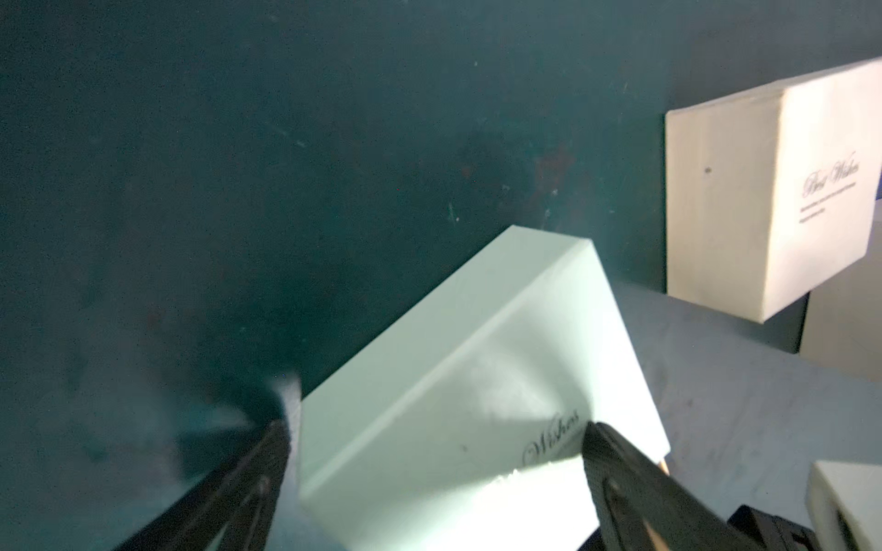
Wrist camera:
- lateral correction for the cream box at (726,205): right
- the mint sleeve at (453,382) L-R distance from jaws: right by 4 millimetres
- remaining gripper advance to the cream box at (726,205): 53 millimetres
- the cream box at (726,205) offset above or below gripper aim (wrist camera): up by 55 millimetres
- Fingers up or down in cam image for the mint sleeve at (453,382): up
